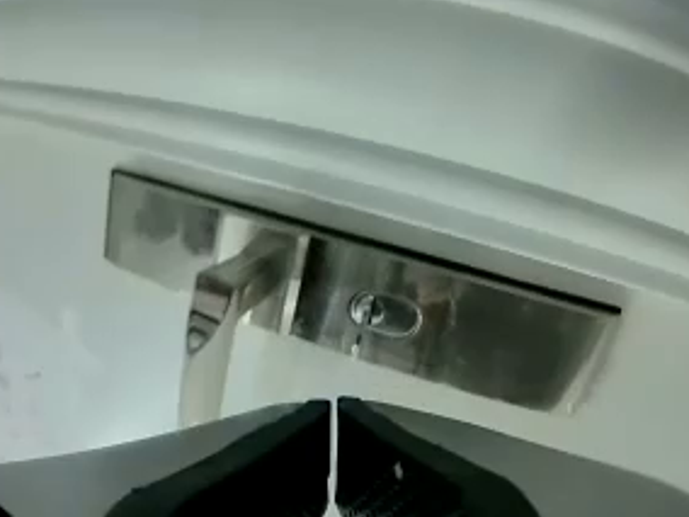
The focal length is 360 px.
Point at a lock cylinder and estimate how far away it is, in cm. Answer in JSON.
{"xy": [377, 314], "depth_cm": 18.2}
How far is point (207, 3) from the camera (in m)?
0.15
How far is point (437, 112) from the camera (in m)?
0.13
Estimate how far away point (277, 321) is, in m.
0.20
